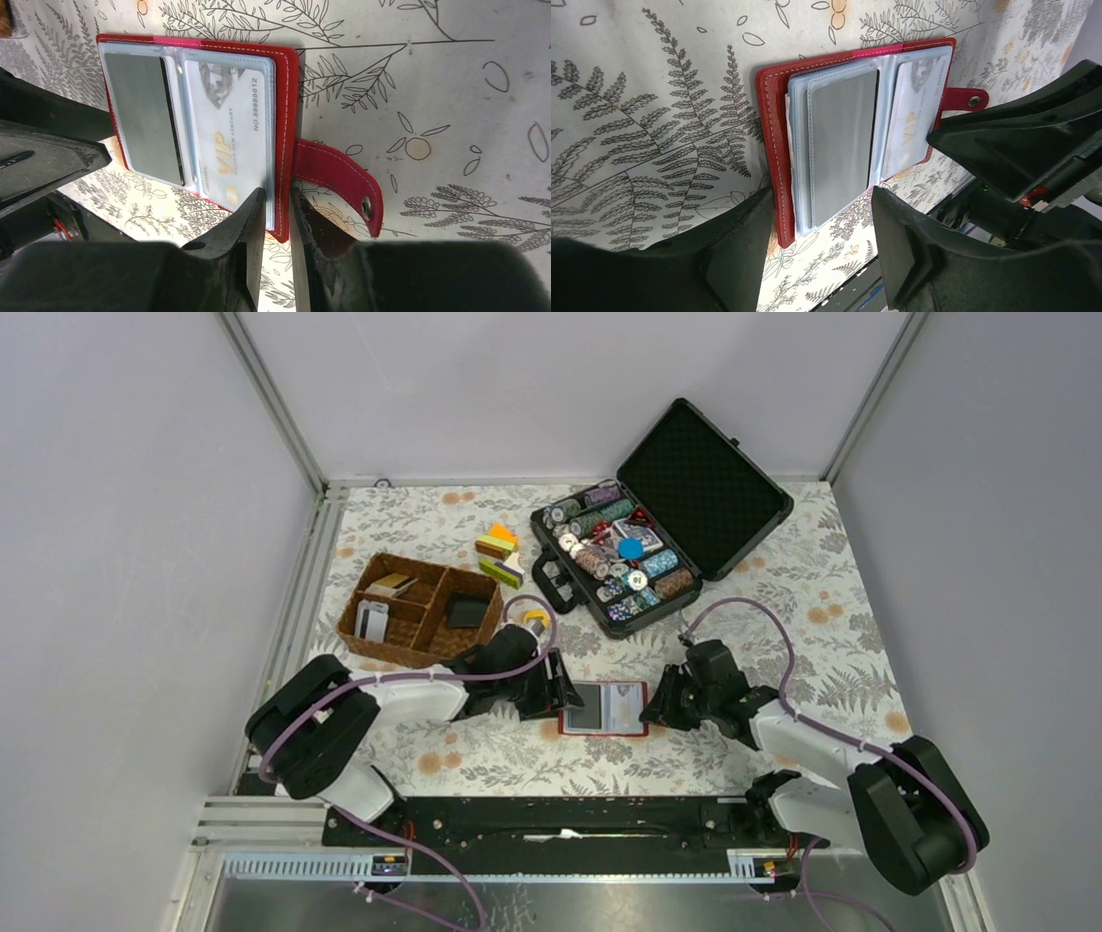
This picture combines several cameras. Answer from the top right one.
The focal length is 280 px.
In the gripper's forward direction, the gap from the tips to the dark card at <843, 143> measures 1 inch.
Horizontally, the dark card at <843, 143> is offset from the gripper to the right.
